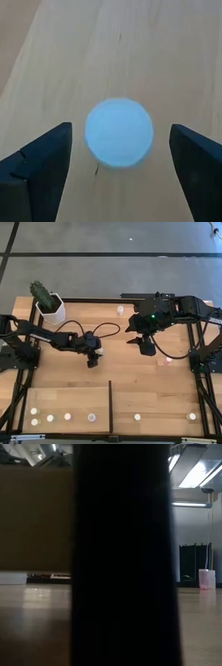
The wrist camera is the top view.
In the real world, how wide is the round white cap at pixel (119, 133)? Measure in mm. Reply in plain English. Around 25 mm across.
